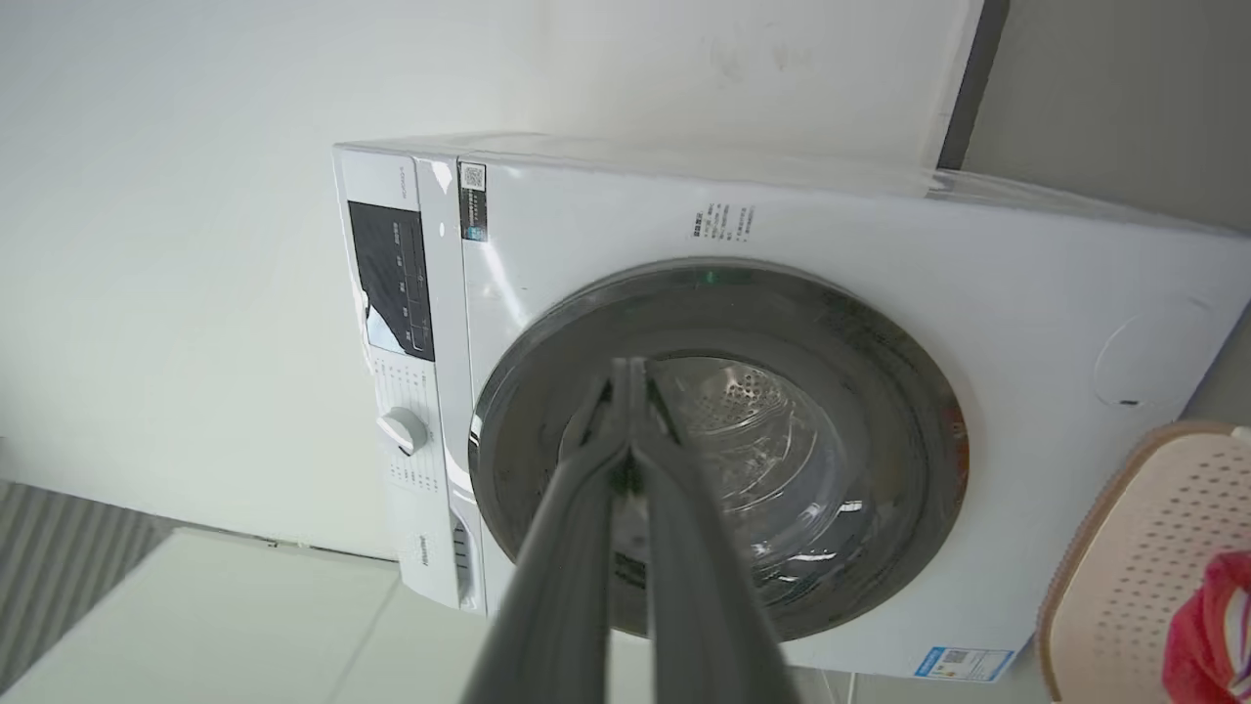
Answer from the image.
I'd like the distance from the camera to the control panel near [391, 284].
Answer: 0.48 m from the camera.
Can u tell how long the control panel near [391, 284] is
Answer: Best guess, 0.15 m.
